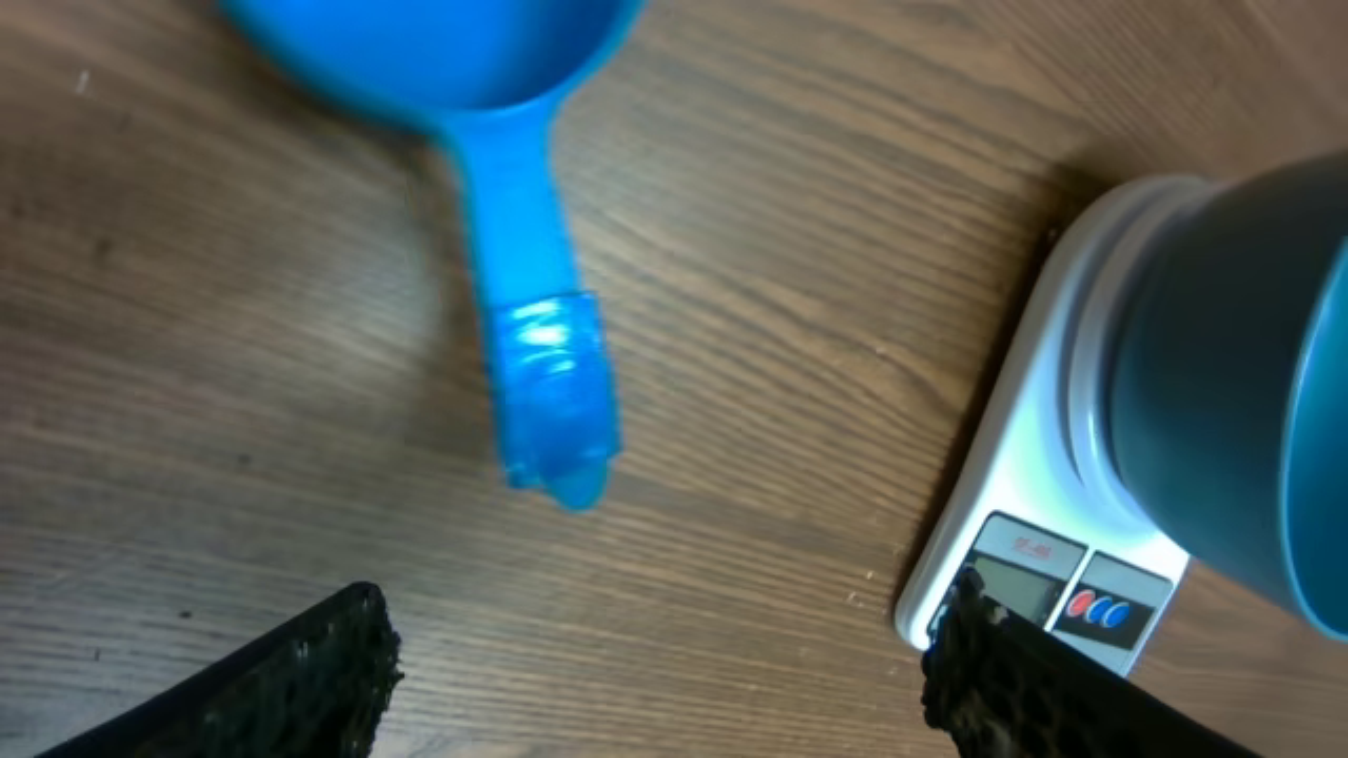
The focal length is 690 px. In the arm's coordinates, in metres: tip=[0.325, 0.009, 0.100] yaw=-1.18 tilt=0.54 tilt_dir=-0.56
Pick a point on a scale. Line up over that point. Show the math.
Scale: at (1045, 525)
Where the gripper would land: (545, 492)
Error right in the image ~ 0.207 m
Error up in the image ~ -0.047 m
Image right, in the arm's axes = (cos(yaw), sin(yaw)) = (cos(-1.18), sin(-1.18)) = (0.381, -0.925)
Image up, in the arm's axes = (-sin(yaw), cos(yaw)) = (0.925, 0.381)
Move = error right * image right + error up * image up = 0.207 * (0.381, -0.925) + (-0.047) * (0.925, 0.381) = (0.035, -0.209) m
New position = tip + move = (0.325, 0.009) + (0.035, -0.209) = (0.360, -0.200) m
Distance to move = sqrt(0.035**2 + (-0.209)**2) = 0.212 m
Lined up before the move (within 0.02 m)? 0.212 >= 0.02, so no
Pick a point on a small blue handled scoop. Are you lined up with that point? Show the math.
Small blue handled scoop: at (460, 70)
Where the gripper would land: (545, 492)
Error right in the image ~ -0.009 m
Error up in the image ~ 0.098 m
Image right, in the arm's axes = (cos(yaw), sin(yaw)) = (cos(-1.18), sin(-1.18)) = (0.381, -0.925)
Image up, in the arm's axes = (-sin(yaw), cos(yaw)) = (0.925, 0.381)
Move = error right * image right + error up * image up = -0.009 * (0.381, -0.925) + 0.098 * (0.925, 0.381) = (0.087, 0.046) m
New position = tip + move = (0.325, 0.009) + (0.087, 0.046) = (0.412, 0.055) m
Distance to move = sqrt(0.087**2 + 0.046**2) = 0.098 m
Lined up (within 0.02 m)? 0.098 >= 0.02, so no
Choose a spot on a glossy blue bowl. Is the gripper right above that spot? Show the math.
Glossy blue bowl: at (1228, 386)
Where the gripper would land: (545, 492)
Error right in the image ~ 0.187 m
Error up in the image ~ 0.019 m
Image right, in the arm's axes = (cos(yaw), sin(yaw)) = (cos(-1.18), sin(-1.18)) = (0.381, -0.925)
Image up, in the arm's axes = (-sin(yaw), cos(yaw)) = (0.925, 0.381)
Move = error right * image right + error up * image up = 0.187 * (0.381, -0.925) + 0.019 * (0.925, 0.381) = (0.089, -0.166) m
New position = tip + move = (0.325, 0.009) + (0.089, -0.166) = (0.414, -0.157) m
Distance to move = sqrt(0.089**2 + (-0.166)**2) = 0.188 m
Lined up (within 0.02 m)? 0.188 >= 0.02, so no
